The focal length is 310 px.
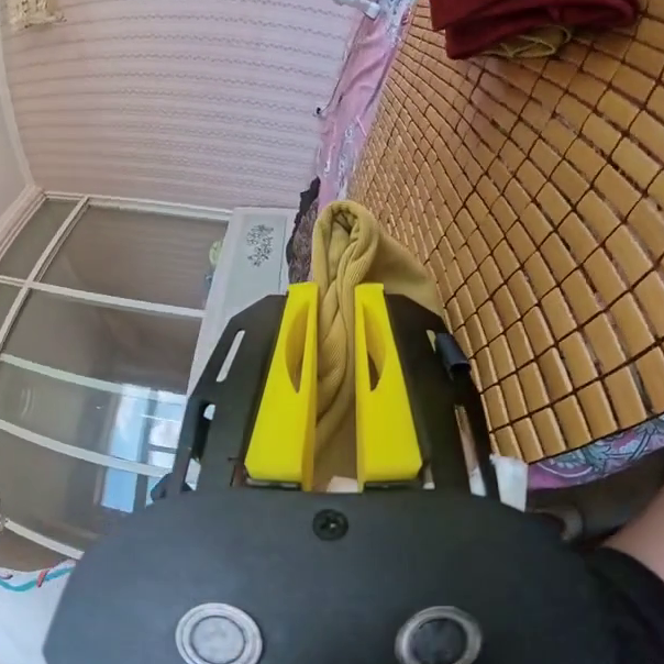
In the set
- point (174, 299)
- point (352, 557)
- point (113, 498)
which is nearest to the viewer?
point (352, 557)

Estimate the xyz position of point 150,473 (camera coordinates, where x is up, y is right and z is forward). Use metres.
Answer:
(-0.915, -1.112, 1.644)

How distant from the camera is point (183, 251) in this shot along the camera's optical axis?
229.0 centimetres

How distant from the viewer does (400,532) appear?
0.161ft

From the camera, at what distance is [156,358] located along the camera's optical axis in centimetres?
193.6

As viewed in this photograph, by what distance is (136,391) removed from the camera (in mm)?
1822

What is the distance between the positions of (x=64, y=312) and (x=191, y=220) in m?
1.320

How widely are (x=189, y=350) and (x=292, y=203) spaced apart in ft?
5.036

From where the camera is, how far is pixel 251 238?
2.420 metres

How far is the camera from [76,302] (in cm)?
185.1

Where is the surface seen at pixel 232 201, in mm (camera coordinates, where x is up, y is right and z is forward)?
(1114, -880, 2441)

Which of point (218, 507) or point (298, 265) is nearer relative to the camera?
point (218, 507)

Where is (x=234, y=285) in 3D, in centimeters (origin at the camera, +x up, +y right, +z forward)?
(33.4, -72.6, 220.6)

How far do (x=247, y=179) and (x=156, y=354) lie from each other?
1.544 metres

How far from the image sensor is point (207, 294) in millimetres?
2205

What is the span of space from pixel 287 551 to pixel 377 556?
0.050ft

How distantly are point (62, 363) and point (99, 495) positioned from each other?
3.058 feet

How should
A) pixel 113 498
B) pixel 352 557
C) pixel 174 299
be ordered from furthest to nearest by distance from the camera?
pixel 174 299 → pixel 113 498 → pixel 352 557

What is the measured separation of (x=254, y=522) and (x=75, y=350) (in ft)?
8.163

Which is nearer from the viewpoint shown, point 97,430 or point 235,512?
point 235,512

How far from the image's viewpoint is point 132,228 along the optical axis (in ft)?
7.279

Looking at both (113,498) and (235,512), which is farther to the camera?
(113,498)

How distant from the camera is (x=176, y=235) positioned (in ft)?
7.617
